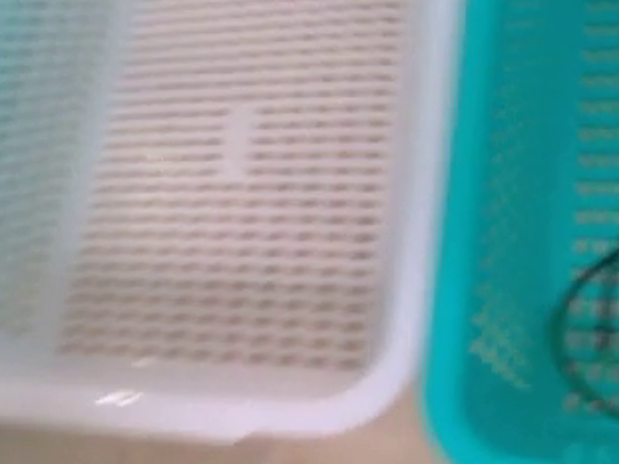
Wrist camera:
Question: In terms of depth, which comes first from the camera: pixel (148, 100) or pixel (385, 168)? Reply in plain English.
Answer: Should be pixel (385, 168).

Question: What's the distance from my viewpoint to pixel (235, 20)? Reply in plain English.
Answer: 48.5 cm from the camera.

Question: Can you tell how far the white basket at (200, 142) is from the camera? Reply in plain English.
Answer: It's roughly 45.7 cm from the lens.

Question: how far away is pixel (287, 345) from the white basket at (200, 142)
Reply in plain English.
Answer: The distance is about 13.6 cm.

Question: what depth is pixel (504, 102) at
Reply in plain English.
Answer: Around 32.2 cm.

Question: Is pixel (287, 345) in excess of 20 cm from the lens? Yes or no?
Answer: Yes

